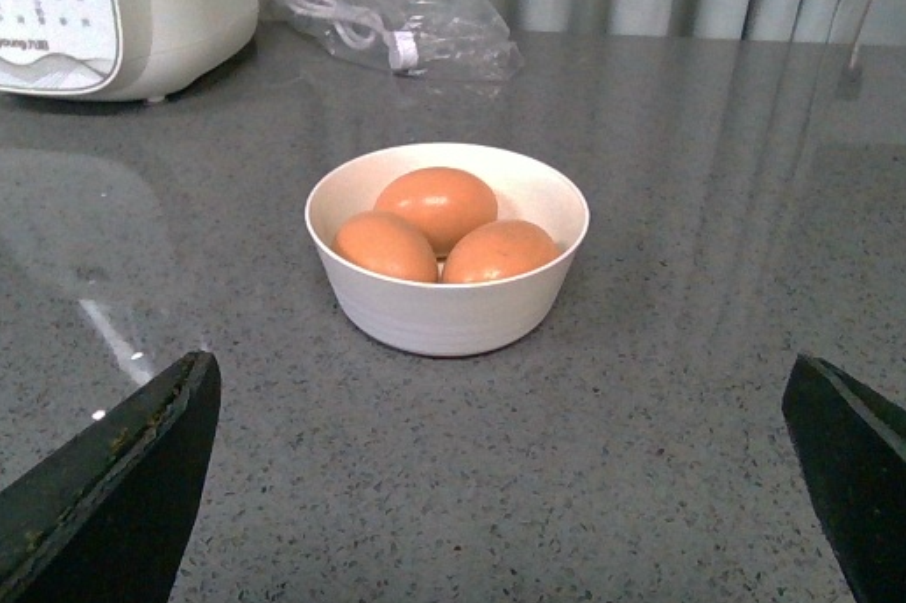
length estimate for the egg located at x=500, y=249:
42 millimeters
